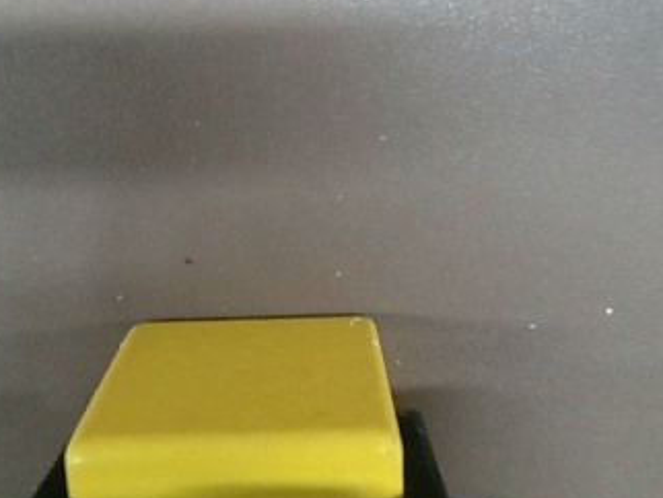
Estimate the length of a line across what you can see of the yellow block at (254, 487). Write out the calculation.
True size ≈ 4.9 cm
Edges: (68, 487), (400, 487)
Size in the image = 400 - 68 = 332 px
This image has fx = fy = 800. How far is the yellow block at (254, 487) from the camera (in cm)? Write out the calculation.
Distance = focal length · true size / size in the image = 800 · 4.9 / 332 = 11.8 cm
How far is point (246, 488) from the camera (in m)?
0.116
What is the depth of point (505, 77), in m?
0.153
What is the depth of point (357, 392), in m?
0.131
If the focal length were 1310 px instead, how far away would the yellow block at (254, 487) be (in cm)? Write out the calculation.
Distance = focal length · true size / size in the image = 1310 · 4.9 / 332 = 19.3 cm
